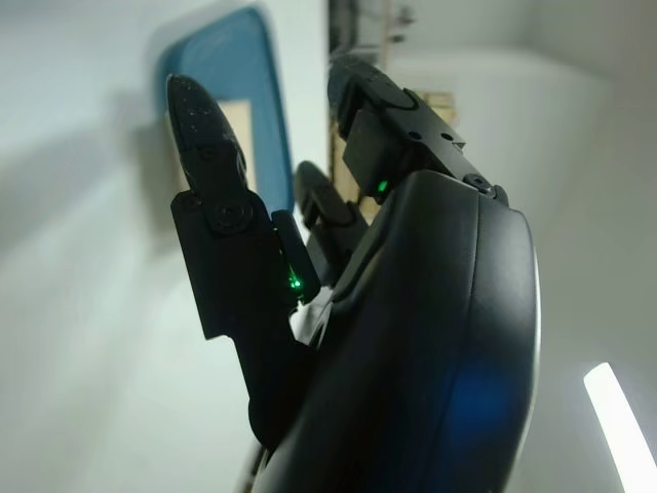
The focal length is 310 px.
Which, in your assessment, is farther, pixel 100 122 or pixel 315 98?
pixel 315 98

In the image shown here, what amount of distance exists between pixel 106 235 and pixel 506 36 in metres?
4.62

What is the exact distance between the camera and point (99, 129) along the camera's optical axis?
5.94 inches

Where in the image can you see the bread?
[237,127]

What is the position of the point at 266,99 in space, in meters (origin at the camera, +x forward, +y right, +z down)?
(0.321, -0.053, -0.148)

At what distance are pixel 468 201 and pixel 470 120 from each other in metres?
3.94

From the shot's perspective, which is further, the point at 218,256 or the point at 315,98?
the point at 315,98

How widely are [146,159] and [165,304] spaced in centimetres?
9.9

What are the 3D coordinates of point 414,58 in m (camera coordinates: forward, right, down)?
(3.405, 1.075, -2.030)

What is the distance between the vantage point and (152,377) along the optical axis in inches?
8.31

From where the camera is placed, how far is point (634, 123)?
2.65m

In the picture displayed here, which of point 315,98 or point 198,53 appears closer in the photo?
point 198,53

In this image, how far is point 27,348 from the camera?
0.13m

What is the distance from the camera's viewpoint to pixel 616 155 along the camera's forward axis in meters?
2.85

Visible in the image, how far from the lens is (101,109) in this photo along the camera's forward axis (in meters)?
0.15

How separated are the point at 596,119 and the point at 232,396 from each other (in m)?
4.24

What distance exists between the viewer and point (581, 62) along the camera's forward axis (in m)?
3.09

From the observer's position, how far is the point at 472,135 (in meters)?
3.44
